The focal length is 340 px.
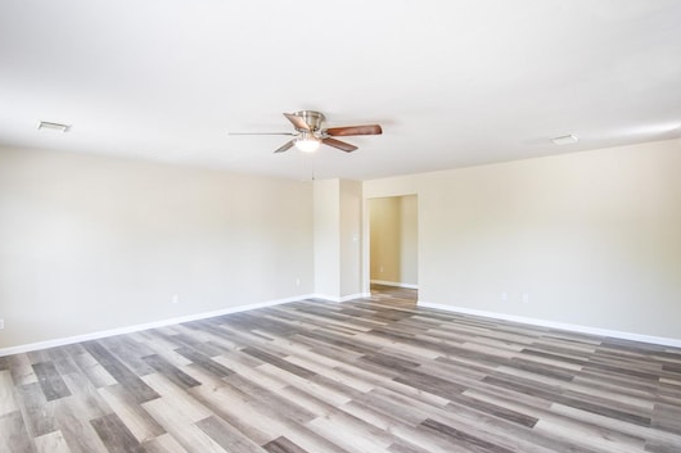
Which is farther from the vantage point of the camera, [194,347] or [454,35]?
[194,347]

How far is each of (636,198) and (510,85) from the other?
11.2 ft

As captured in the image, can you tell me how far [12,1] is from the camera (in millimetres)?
1636

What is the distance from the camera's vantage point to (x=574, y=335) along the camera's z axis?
16.0 ft

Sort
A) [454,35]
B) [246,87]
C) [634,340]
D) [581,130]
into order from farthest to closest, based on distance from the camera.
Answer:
[634,340], [581,130], [246,87], [454,35]

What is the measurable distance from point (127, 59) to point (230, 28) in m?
0.81

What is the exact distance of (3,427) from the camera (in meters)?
2.56

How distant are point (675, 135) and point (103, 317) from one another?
781cm

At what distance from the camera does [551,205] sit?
210 inches

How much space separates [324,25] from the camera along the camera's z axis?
190 cm

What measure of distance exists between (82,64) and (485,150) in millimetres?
4545

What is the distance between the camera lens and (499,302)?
5816mm

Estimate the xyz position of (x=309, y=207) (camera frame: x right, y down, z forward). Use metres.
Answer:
(-0.72, -0.42, 7.73)

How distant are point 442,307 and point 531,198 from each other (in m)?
2.46

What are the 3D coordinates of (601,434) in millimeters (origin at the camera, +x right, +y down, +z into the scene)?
(1916, 1531, 2510)

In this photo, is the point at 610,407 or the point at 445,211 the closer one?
the point at 610,407

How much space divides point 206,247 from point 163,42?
4.39 metres

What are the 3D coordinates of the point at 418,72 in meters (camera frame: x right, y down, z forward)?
(0.54, -1.08, 2.46)

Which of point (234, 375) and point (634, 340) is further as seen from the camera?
point (634, 340)

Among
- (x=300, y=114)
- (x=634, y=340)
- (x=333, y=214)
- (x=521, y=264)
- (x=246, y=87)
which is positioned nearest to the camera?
(x=246, y=87)

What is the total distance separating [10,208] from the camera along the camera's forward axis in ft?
13.8

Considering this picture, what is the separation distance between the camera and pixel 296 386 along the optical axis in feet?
10.7

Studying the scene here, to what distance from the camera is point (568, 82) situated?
2655 millimetres
